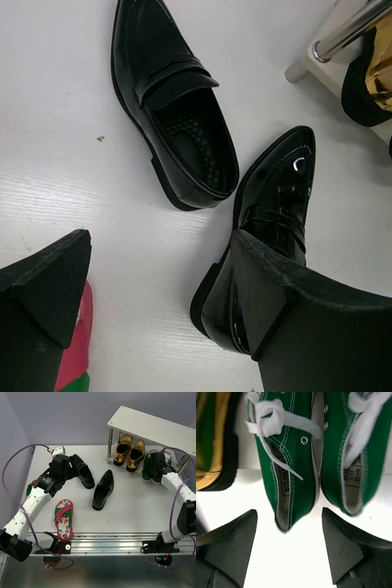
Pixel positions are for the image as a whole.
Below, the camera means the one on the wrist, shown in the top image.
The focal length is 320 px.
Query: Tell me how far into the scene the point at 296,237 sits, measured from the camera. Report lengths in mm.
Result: About 375 mm.
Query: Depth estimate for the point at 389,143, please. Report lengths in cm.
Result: Somewhere near 44.8 cm.
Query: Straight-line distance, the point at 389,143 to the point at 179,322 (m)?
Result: I get 0.367 m.
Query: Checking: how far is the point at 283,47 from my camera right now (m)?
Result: Close to 0.486 m.
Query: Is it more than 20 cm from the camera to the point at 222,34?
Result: yes
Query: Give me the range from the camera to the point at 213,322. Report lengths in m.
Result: About 0.341 m.
